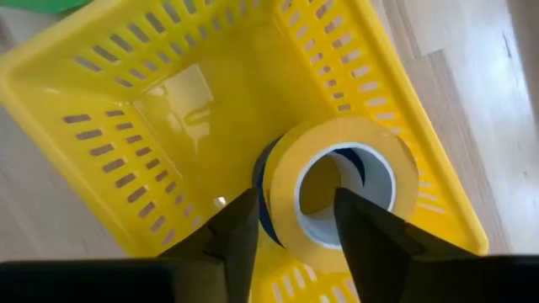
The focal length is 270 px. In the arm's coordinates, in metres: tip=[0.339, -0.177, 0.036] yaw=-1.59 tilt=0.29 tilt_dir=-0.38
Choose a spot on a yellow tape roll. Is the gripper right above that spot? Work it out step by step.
Yellow tape roll: pixel (285, 195)
Where the gripper would land: (301, 197)
Gap right in the image ≈ -0.008 m
Gap up in the image ≈ 0.003 m
Image right, in the arm's axes = (cos(yaw), sin(yaw)) = (cos(-1.59), sin(-1.59)) = (-0.019, -1.000)
Image up, in the arm's axes = (-sin(yaw), cos(yaw)) = (1.000, -0.019)
Move = gap right × image right + gap up × image up = -0.008 × (-0.019, -1.000) + 0.003 × (1.000, -0.019) = (0.003, 0.008) m
Goal = tip + move = (0.339, -0.177) + (0.003, 0.008) = (0.342, -0.169) m
Distance to move = √(0.003² + 0.008²) = 0.009 m
Lined up (within 0.02 m)? 0.009 < 0.02, so yes
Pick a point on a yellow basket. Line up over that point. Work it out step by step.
Yellow basket: pixel (127, 126)
Where the gripper would land: (301, 197)
Gap right in the image ≈ -0.077 m
Gap up in the image ≈ 0.028 m
Image right, in the arm's axes = (cos(yaw), sin(yaw)) = (cos(-1.59), sin(-1.59)) = (-0.019, -1.000)
Image up, in the arm's axes = (-sin(yaw), cos(yaw)) = (1.000, -0.019)
Move = gap right × image right + gap up × image up = -0.077 × (-0.019, -1.000) + 0.028 × (1.000, -0.019) = (0.029, 0.076) m
Goal = tip + move = (0.339, -0.177) + (0.029, 0.076) = (0.368, -0.101) m
Distance to move = √(0.029² + 0.076²) = 0.081 m
Lined up to begin with (within 0.02 m)? 0.081 ≥ 0.02, so no
